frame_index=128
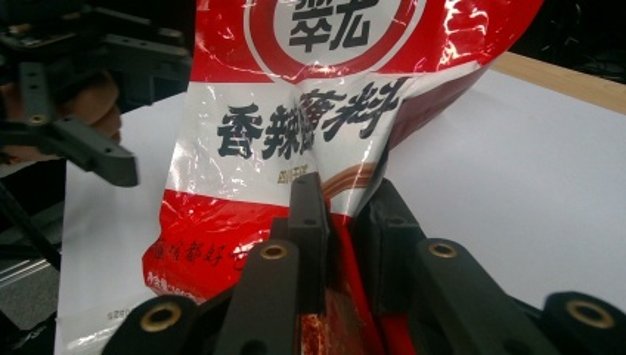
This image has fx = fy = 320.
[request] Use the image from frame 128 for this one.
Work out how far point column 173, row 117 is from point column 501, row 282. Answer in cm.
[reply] About 40.6 cm
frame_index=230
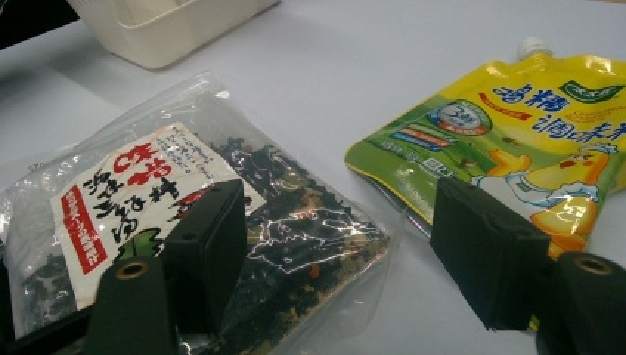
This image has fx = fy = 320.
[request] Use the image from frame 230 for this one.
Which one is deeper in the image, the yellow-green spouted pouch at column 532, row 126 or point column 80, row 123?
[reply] Point column 80, row 123
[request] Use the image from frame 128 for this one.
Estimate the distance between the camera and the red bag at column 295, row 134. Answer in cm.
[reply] About 14.1 cm
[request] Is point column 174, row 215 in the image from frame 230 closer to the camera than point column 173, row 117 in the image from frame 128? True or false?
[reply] True
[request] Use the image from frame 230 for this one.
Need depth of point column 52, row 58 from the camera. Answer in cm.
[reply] About 40.7 cm
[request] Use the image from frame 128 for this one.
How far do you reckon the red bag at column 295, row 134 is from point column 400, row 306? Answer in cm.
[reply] About 8.6 cm
